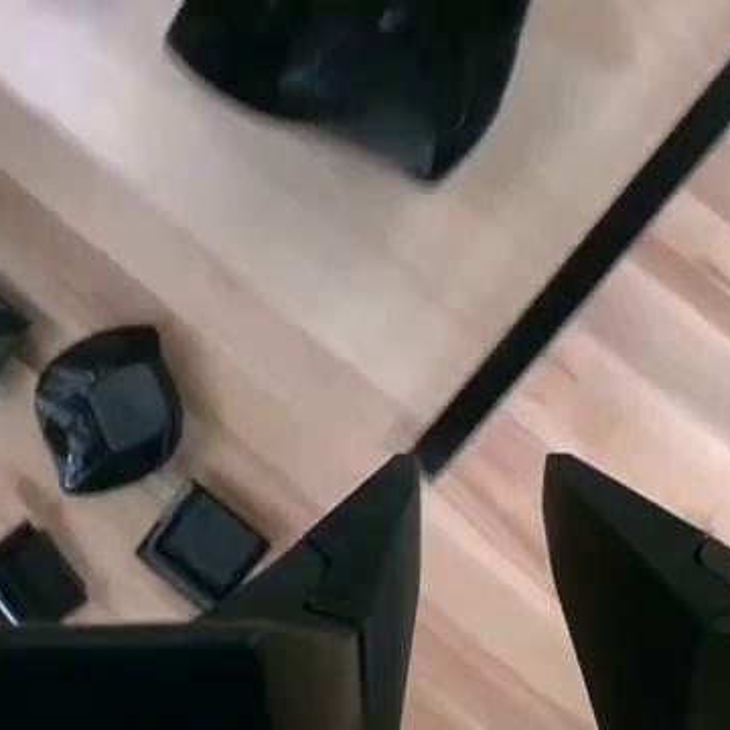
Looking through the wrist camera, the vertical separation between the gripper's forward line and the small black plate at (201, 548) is 17.6 cm down.
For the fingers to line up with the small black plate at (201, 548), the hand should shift 14.2 cm to the left.
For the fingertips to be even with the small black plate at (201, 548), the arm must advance 22.1 cm.
